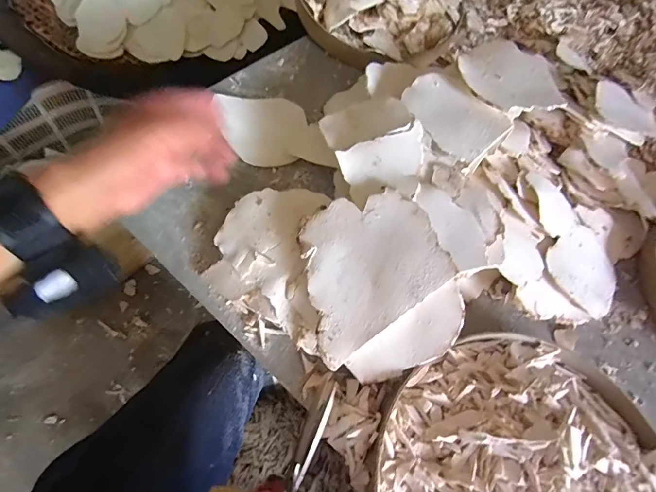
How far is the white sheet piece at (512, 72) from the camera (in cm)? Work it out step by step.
Edges: (462, 54), (565, 106)
Physical size ≈ 17.0 cm
Apparent size = √((565 - 462)² + (106 - 54)²) = 115 px
Focal length ≈ 390 px
Depth = focal length × physical size / apparent size = 390 × 17.0 / 115 = 57.7 cm
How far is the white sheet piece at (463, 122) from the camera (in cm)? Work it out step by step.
Edges: (418, 77), (492, 150)
Physical size ≈ 14.2 cm
Apparent size = √((492 - 418)² + (150 - 77)²) = 104 px
Depth = focal length × physical size / apparent size = 390 × 14.2 / 104 = 53.2 cm
